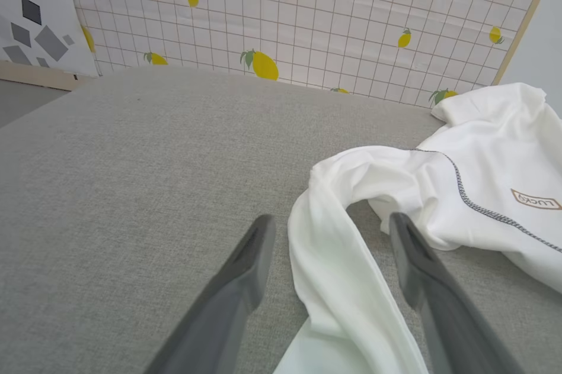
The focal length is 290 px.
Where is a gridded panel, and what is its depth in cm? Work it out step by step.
Location: (311, 35)
Opposite edges: (95, 54), (513, 54)
Size in pixels = 513 − 95 = 418 px
Real size ≈ 123.0 cm
Distance from the camera = focal length × real size / size in pixels = 290 × 123.0 / 418 = 85.3 cm
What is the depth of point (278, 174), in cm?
22.9
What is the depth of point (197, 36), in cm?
81.7
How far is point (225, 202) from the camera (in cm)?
20.2
